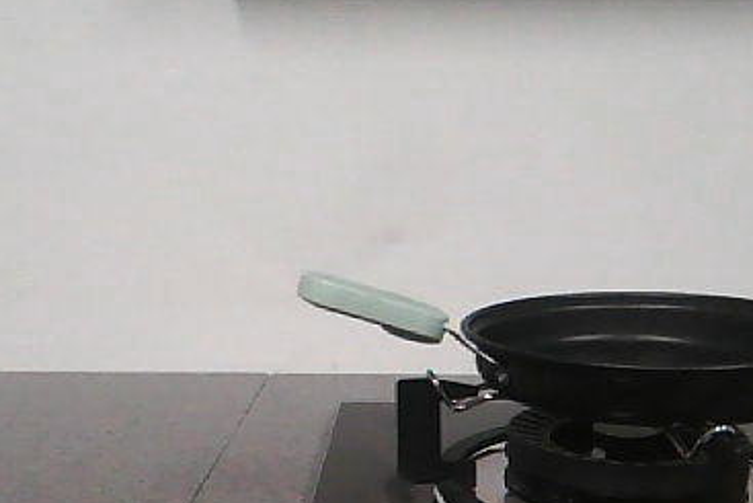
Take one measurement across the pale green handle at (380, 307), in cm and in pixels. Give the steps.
True size: about 6.4 cm
Endpoints: (299, 281), (445, 329)
Size in the image = sqrt((445 - 299)^2 + (329 - 281)^2) = 154 px
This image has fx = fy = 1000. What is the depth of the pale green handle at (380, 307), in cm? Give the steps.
Distance from the camera = focal length * true size / size in the image = 1000 * 6.4 / 154 = 41.6 cm
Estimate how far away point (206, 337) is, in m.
0.752
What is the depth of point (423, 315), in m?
0.413
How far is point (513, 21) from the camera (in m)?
0.681
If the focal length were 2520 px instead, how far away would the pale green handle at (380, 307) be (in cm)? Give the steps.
Distance from the camera = focal length * true size / size in the image = 2520 * 6.4 / 154 = 104.7 cm
